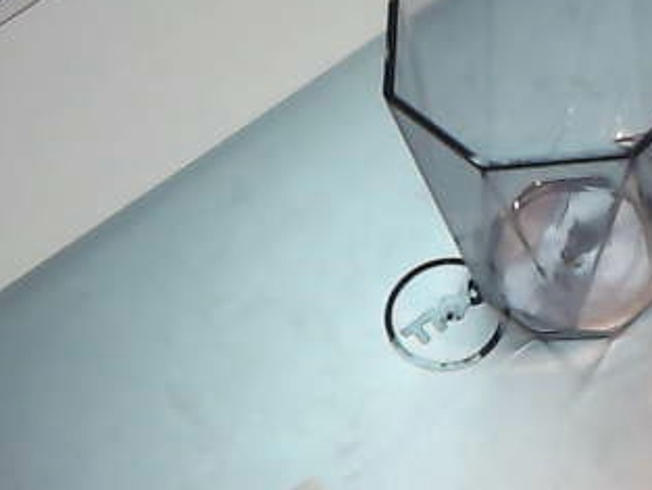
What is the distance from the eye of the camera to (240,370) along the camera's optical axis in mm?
308

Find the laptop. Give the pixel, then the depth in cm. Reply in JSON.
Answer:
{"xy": [213, 374], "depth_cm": 31.0}

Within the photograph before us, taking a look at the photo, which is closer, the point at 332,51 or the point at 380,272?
the point at 380,272

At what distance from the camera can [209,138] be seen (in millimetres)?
391

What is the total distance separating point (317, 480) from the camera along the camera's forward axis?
0.923ft

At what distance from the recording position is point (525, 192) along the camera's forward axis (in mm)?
196

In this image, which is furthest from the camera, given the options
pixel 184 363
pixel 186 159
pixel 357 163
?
pixel 186 159

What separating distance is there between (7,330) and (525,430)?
0.185 meters

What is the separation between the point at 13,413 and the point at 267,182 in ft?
0.380

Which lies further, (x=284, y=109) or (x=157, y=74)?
(x=157, y=74)

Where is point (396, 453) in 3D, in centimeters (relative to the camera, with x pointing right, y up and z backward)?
(2.1, -6.2, -27.9)

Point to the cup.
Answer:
[565,121]

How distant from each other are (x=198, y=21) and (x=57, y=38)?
6.7cm

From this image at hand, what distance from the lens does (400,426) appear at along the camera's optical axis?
283 millimetres

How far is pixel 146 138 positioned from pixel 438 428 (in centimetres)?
18.9

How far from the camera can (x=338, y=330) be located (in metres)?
0.306

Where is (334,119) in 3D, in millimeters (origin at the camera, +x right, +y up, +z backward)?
(3, 46, -351)

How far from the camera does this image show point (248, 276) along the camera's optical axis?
326 millimetres

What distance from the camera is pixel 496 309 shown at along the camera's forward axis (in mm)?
294
